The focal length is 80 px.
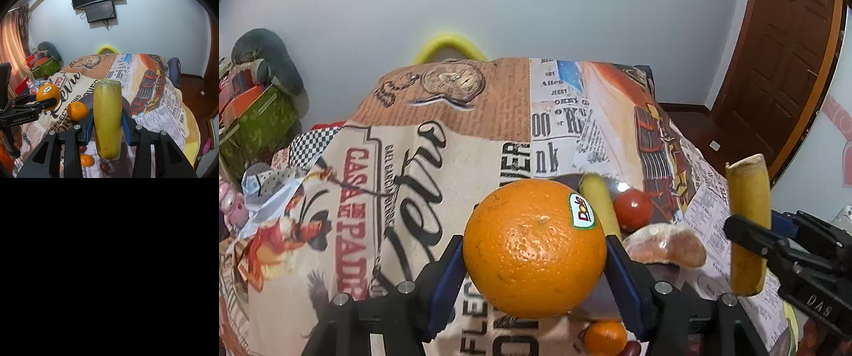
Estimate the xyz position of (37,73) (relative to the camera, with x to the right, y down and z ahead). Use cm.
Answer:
(-127.8, -30.9, 113.4)

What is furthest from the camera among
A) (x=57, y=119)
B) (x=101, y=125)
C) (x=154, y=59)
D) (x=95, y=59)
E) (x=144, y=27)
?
(x=144, y=27)

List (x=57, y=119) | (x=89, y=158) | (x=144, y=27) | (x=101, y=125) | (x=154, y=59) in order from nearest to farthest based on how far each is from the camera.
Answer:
(x=101, y=125), (x=89, y=158), (x=57, y=119), (x=154, y=59), (x=144, y=27)

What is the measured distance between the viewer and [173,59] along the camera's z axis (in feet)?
2.97

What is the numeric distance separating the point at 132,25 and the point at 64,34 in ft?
3.56

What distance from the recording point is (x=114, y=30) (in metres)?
0.96

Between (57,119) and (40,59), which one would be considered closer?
(57,119)

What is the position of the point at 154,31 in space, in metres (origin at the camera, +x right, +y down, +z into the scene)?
(0.671, -0.838, 0.818)

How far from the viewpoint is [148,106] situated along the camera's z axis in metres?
0.25

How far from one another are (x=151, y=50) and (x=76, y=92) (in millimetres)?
1215

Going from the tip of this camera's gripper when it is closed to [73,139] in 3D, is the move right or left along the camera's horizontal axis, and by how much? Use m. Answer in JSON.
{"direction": "left", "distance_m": 0.030}

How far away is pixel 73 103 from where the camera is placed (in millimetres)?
239

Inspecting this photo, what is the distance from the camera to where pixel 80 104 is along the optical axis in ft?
0.79

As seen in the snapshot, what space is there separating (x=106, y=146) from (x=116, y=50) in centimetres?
127.4

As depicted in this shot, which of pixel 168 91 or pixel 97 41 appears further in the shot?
pixel 97 41

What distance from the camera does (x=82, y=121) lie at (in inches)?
3.56

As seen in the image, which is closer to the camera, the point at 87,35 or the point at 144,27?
the point at 144,27

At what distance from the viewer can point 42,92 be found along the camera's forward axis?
14.5cm

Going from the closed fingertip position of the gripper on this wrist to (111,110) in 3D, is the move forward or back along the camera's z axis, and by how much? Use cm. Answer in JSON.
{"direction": "back", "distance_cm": 3.2}

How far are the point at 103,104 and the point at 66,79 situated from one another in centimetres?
41.9

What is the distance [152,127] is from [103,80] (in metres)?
0.20

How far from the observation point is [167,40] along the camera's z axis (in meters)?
0.85

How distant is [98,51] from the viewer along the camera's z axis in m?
1.20

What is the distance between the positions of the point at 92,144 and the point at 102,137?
13.4 centimetres

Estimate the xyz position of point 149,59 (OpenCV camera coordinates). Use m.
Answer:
(0.248, -0.184, 0.420)

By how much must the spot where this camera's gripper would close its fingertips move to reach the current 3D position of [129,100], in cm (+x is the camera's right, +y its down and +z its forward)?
(7.7, -0.3, 16.1)

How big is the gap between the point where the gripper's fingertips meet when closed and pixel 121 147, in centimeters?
12.3
